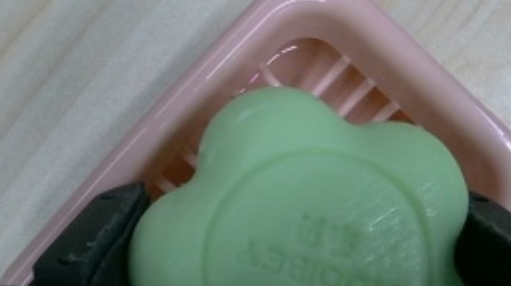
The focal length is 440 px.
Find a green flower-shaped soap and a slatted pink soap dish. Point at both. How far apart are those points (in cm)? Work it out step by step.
Green flower-shaped soap: pixel (304, 268), depth ≈ 7.3 cm
Slatted pink soap dish: pixel (385, 55), depth ≈ 11.4 cm
Gap in the image plane ≈ 5.4 cm
Depth gap = 11.4 - 7.3 = 4.1 cm
Total distance = √(gap in the image plane² + depth gap²) = √(5.4² + 4.1²) = 6.8 cm
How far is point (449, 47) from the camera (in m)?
0.139
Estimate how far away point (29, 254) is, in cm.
8.7
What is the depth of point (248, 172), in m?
0.073
